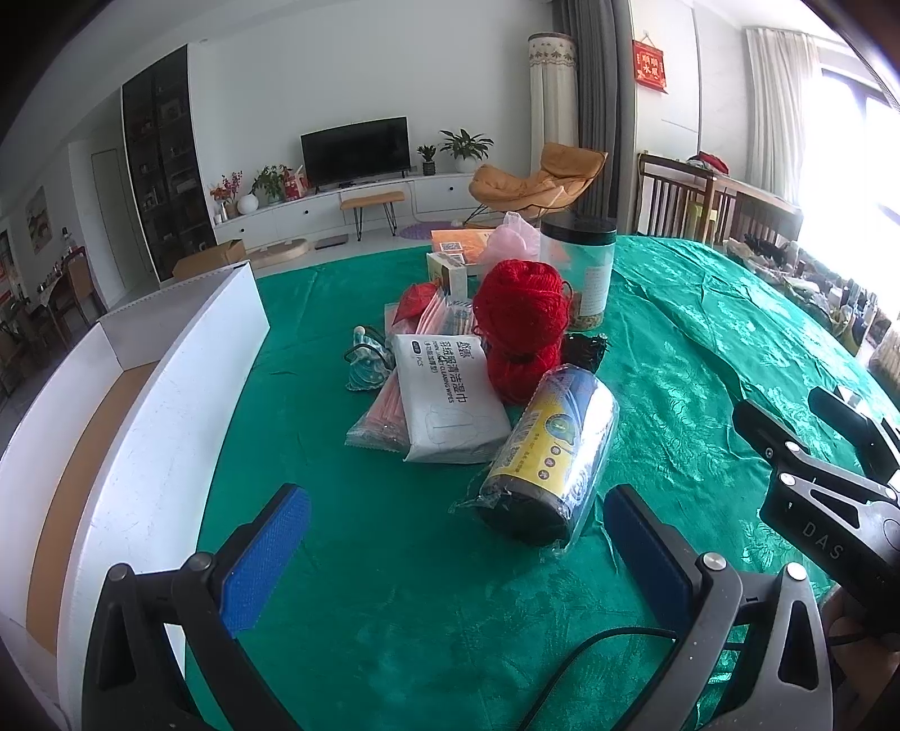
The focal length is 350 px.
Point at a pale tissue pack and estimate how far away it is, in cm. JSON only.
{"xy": [457, 422], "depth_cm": 23.9}
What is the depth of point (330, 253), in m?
2.247
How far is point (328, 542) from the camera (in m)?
0.196
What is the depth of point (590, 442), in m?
0.188
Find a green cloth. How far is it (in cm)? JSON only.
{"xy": [404, 615], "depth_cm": 16.1}
